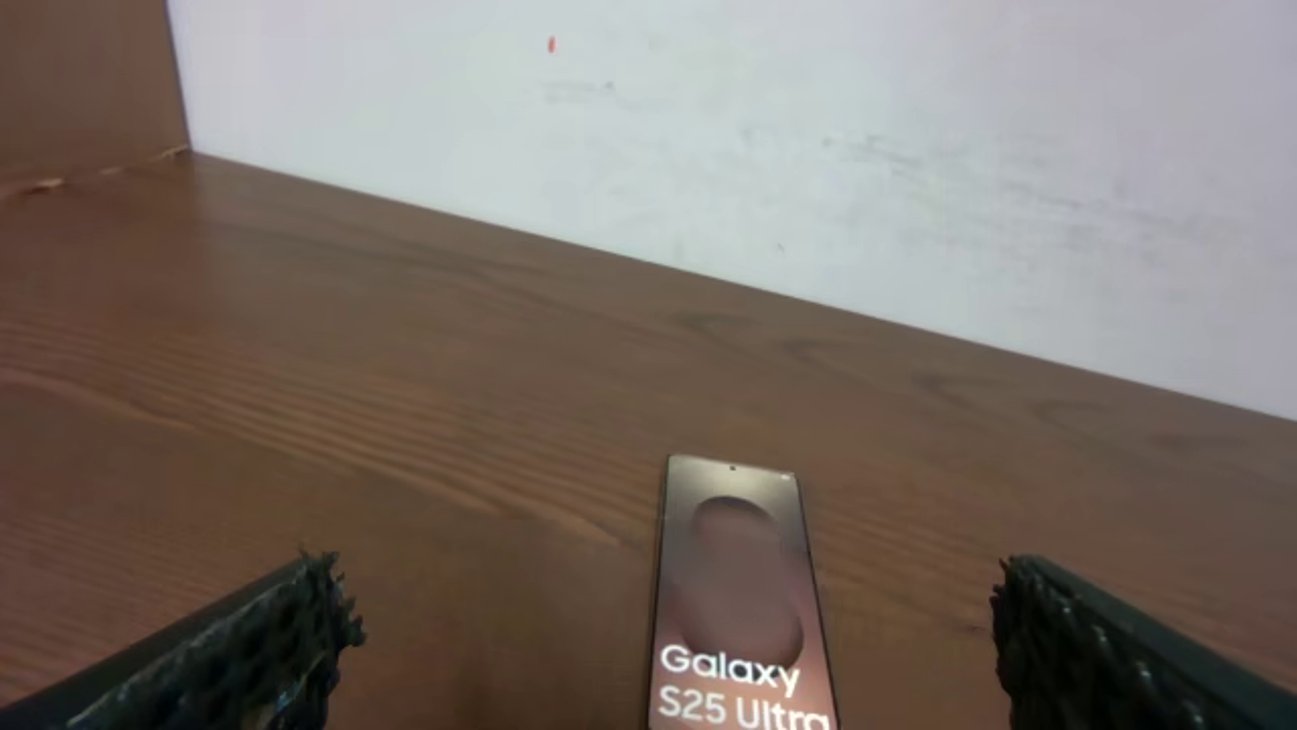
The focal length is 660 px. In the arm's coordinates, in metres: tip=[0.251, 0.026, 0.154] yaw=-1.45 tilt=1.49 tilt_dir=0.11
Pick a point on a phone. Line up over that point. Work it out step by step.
Phone: pixel (740, 676)
Where the gripper would land: below the image
Offset right in the image ≈ 0.067 m
Offset up in the image ≈ 0.097 m
Image right, in the arm's axes = (cos(yaw), sin(yaw)) = (cos(-1.45), sin(-1.45)) = (0.121, -0.993)
Image up, in the arm's axes = (-sin(yaw), cos(yaw)) = (0.993, 0.121)
Move = offset right × image right + offset up × image up = 0.067 × (0.121, -0.993) + 0.097 × (0.993, 0.121) = (0.104, -0.055) m
Target = tip + move = (0.251, 0.026) + (0.104, -0.055) = (0.355, -0.029) m
Distance to move = √(0.104² + (-0.055)²) = 0.118 m
Lined up already (within 0.02 m)? 0.118 ≥ 0.02, so no
